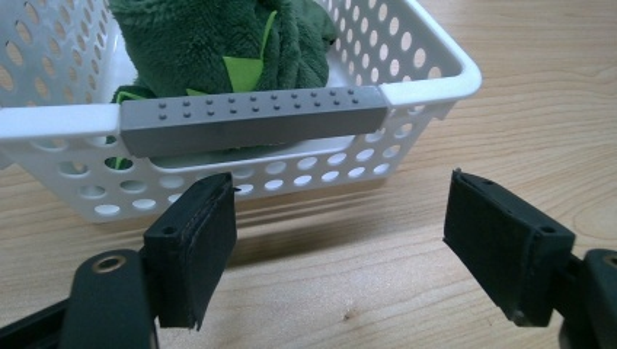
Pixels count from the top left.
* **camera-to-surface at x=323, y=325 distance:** 13 cm
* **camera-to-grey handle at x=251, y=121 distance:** 9 cm
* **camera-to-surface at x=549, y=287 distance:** 7 cm
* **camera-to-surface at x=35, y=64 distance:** 12 cm
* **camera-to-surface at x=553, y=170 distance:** 20 cm
